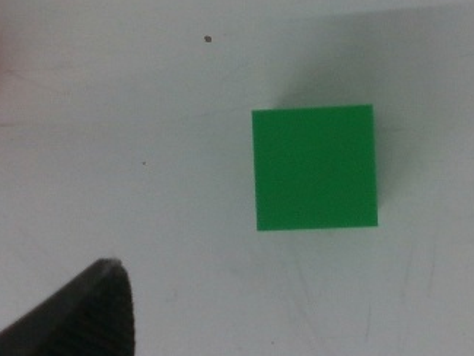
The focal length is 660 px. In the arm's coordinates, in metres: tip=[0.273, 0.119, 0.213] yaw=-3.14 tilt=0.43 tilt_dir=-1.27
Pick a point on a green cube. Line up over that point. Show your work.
Green cube: at (312, 142)
Spot straight below the gripper: (361, 234)
Gap right in the picture ≈ -0.019 m
Gap up in the picture ≈ 0.037 m
Picture right, in the arm's axes = (cos(yaw), sin(yaw)) = (cos(-3.14), sin(-3.14)) = (-1.000, -0.002)
Picture up, in the arm's axes = (-sin(yaw), cos(yaw)) = (0.002, -1.000)
Move = gap right × picture right + gap up × picture up = -0.019 × (-1.000, -0.002) + 0.037 × (0.002, -1.000) = (0.019, -0.037) m
Target = tip + move = (0.273, 0.119) + (0.019, -0.037) = (0.292, 0.082) m
Length of the move = √(0.019² + (-0.037)²) = 0.042 m
Lined up to begin with (within 0.02 m)? 0.042 ≥ 0.02, so no
